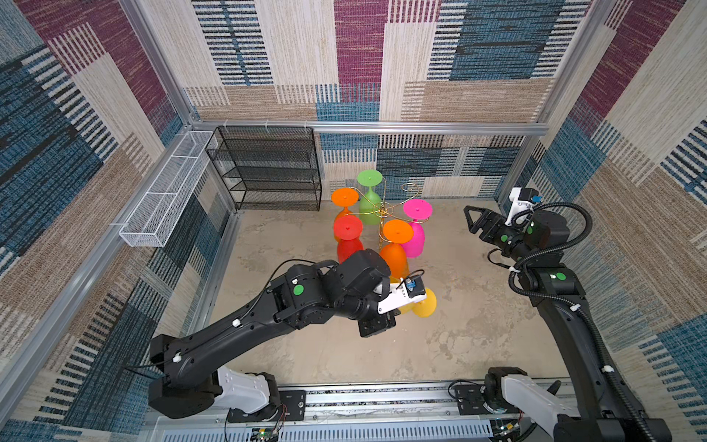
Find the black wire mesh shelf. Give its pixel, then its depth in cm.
(265, 168), 112.7 cm
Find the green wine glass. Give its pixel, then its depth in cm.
(369, 213), 77.3 cm
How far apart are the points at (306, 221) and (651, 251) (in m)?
1.055
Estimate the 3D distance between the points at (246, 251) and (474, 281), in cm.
86.2
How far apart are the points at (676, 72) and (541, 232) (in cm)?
45.2
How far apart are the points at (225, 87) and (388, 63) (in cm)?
50.8
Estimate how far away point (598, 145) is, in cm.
75.9
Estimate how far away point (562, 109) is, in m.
0.895
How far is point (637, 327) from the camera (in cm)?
67.0
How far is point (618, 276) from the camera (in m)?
0.713
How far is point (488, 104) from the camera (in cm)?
94.1
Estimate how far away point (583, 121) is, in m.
0.812
